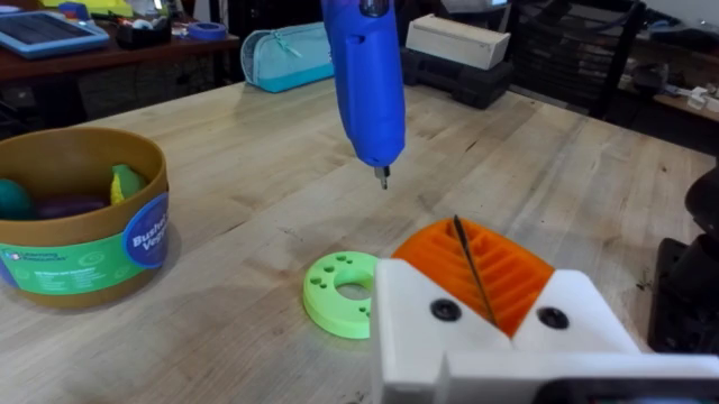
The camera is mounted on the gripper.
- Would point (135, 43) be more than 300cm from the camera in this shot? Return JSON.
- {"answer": false}
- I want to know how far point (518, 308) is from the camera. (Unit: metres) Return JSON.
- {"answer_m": 0.117}
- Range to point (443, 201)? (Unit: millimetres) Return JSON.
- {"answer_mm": 524}
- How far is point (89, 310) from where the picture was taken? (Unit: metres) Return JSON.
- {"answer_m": 0.332}
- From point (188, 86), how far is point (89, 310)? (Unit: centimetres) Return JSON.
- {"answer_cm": 217.2}
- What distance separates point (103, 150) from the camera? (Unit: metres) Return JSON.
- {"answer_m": 0.371}
